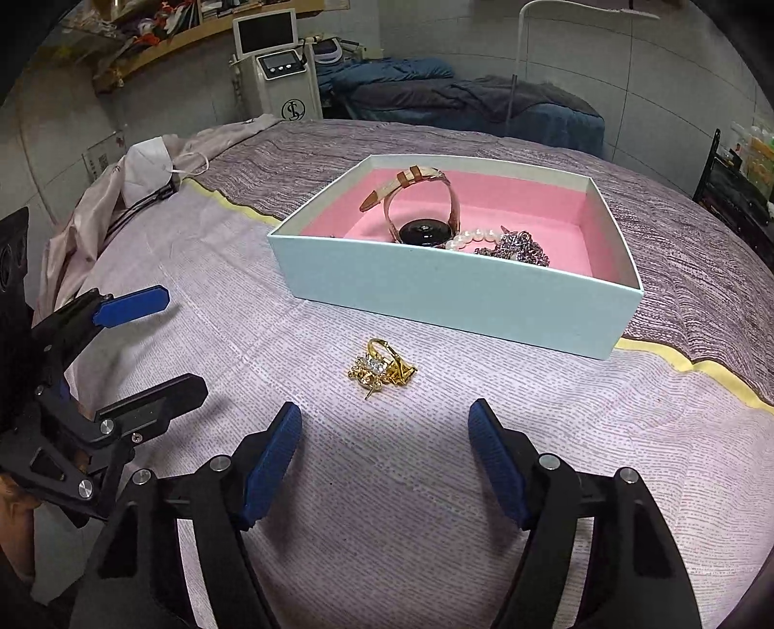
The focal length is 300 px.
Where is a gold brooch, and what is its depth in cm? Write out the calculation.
Position in the image: (372, 370)
Opposite edges: (365, 388), (396, 352)
Apparent size = √((396 - 365)² + (388 - 352)²) = 48 px
Physical size ≈ 2.3 cm
Distance = focal length × physical size / apparent size = 300 × 2.3 / 48 = 14.4 cm
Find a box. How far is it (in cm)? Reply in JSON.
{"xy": [334, 252], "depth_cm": 14.7}
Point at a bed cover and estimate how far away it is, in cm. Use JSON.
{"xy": [385, 527], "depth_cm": 9.4}
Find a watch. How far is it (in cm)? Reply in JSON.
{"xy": [423, 232], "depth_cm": 20.7}
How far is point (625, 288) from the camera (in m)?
0.094
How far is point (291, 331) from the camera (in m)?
0.170
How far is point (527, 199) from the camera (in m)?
0.215
